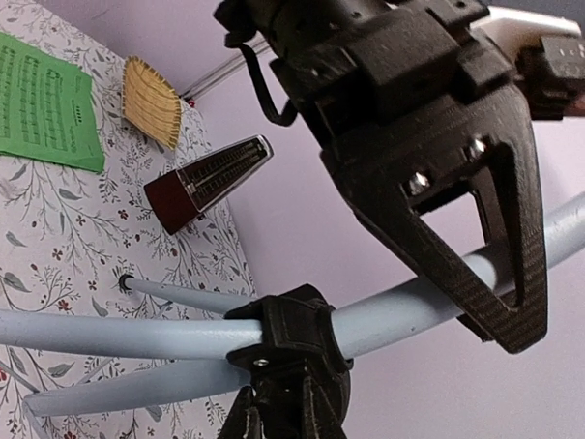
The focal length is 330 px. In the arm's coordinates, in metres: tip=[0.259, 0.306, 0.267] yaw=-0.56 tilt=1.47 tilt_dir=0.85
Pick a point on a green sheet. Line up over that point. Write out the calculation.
Green sheet: pixel (29, 108)
Where the gripper would land: (281, 398)
Gap right in the image ~ -0.205 m
Gap up in the image ~ 0.313 m
Image right, in the arm's axes = (cos(yaw), sin(yaw)) = (cos(-0.56), sin(-0.56)) = (0.847, -0.531)
Image up, in the arm's axes = (-sin(yaw), cos(yaw)) = (0.531, 0.847)
Move = gap right * image right + gap up * image up = -0.205 * (0.847, -0.531) + 0.313 * (0.531, 0.847) = (-0.007, 0.374) m
New position = tip + move = (0.259, 0.306) + (-0.007, 0.374) = (0.252, 0.680) m
Length of the move = sqrt((-0.007)**2 + 0.374**2) = 0.374 m
Lined up before moving (within 0.02 m)? 0.374 >= 0.02, so no
